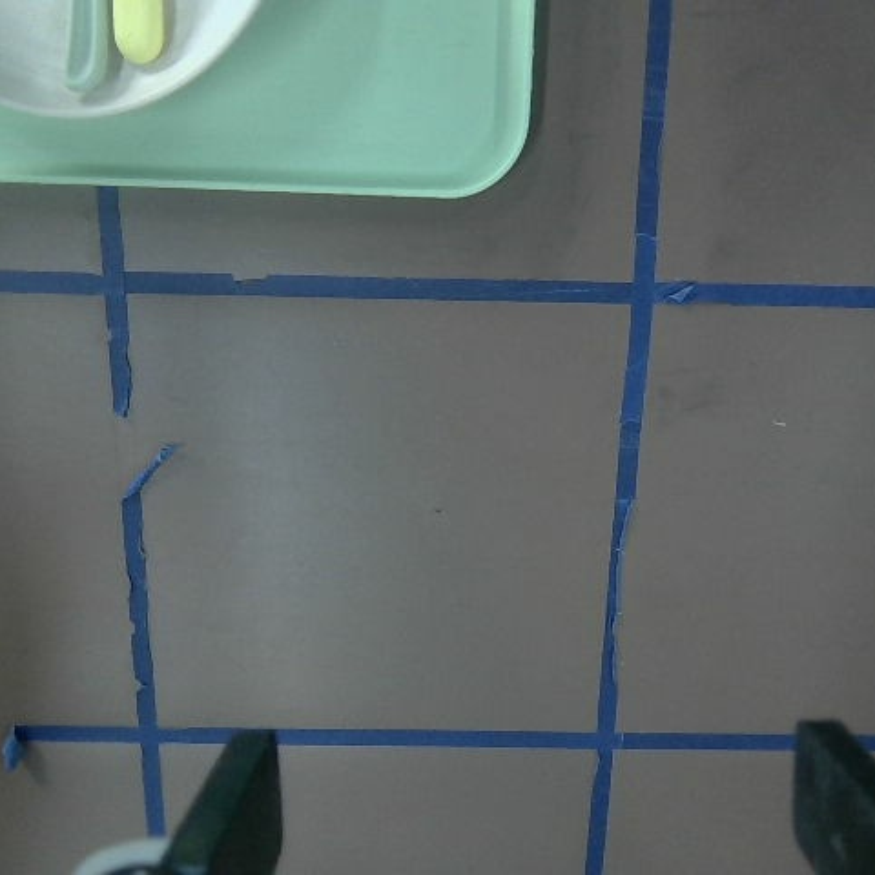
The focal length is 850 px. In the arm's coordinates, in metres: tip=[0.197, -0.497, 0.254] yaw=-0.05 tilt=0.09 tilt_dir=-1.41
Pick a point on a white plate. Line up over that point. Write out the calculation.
White plate: pixel (4, 46)
Where the gripper would land: (486, 456)
Gap right in the image ≈ -0.205 m
Gap up in the image ≈ 0.189 m
Image right, in the arm's axes = (cos(yaw), sin(yaw)) = (cos(-0.05), sin(-0.05)) = (0.999, -0.050)
Image up, in the arm's axes = (-sin(yaw), cos(yaw)) = (0.050, 0.999)
Move = gap right × image right + gap up × image up = -0.205 × (0.999, -0.050) + 0.189 × (0.050, 0.999) = (-0.195, 0.199) m
Target = tip + move = (0.197, -0.497) + (-0.195, 0.199) = (0.002, -0.298) m
Distance to move = √((-0.195)² + 0.199²) = 0.279 m
Lined up before the move (within 0.02 m)? 0.279 ≥ 0.02, so no
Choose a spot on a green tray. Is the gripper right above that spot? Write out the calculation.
Green tray: pixel (338, 95)
Where the gripper would land: (486, 456)
Gap right in the image ≈ -0.063 m
Gap up in the image ≈ 0.166 m
Image right, in the arm's axes = (cos(yaw), sin(yaw)) = (cos(-0.05), sin(-0.05)) = (0.999, -0.050)
Image up, in the arm's axes = (-sin(yaw), cos(yaw)) = (0.050, 0.999)
Move = gap right × image right + gap up × image up = -0.063 × (0.999, -0.050) + 0.166 × (0.050, 0.999) = (-0.055, 0.169) m
Target = tip + move = (0.197, -0.497) + (-0.055, 0.169) = (0.142, -0.328) m
Distance to move = √((-0.055)² + 0.169²) = 0.178 m
Lined up (within 0.02 m)? 0.178 ≥ 0.02, so no
